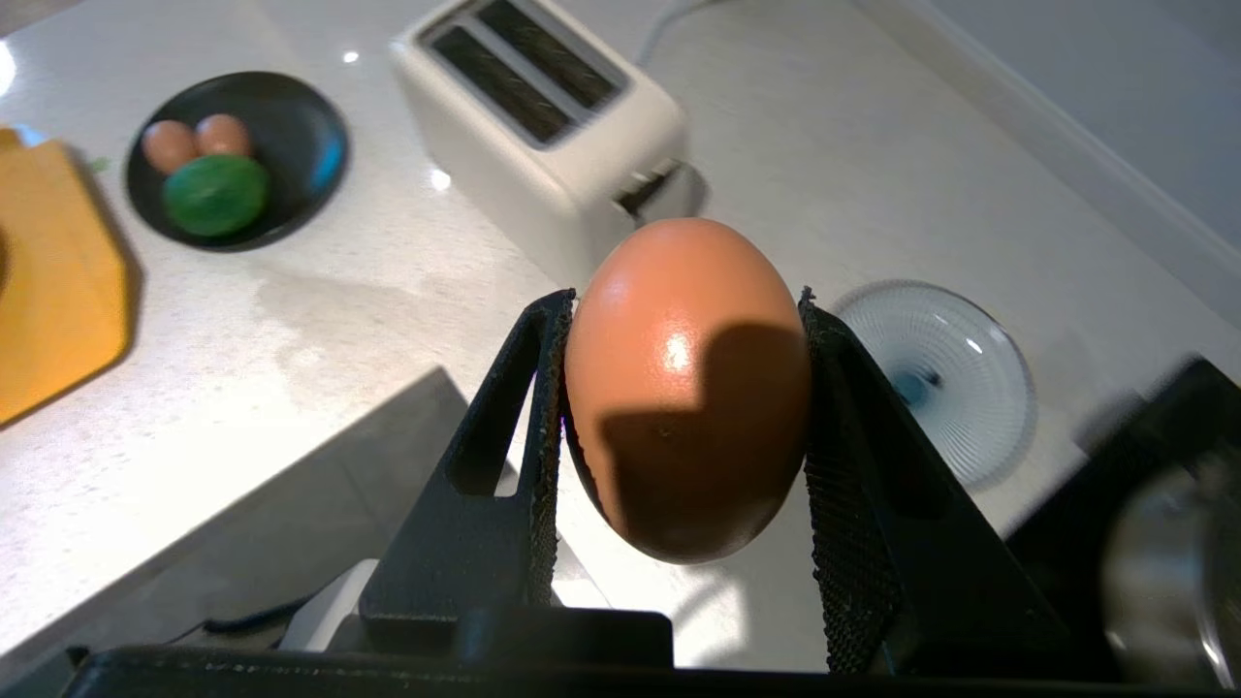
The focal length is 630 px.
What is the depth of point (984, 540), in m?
0.075
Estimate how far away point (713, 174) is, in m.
0.608
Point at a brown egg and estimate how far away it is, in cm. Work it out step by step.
Location: (170, 148)
Edges: (146, 158), (190, 130)
Size in the image = sqrt((190 - 146)^2 + (158 - 130)^2) = 52 px
Physical size: about 4.7 cm
Distance from the camera = focal length * physical size / size in the image = 630 * 4.7 / 52 = 56.9 cm
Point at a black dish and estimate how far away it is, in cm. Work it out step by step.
Location: (295, 124)
Edges: (128, 160), (346, 160)
Size in the image = 346 - 128 = 218 px
Physical size: about 20.9 cm
Distance from the camera = focal length * physical size / size in the image = 630 * 20.9 / 218 = 60.4 cm
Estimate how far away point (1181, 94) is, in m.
0.500
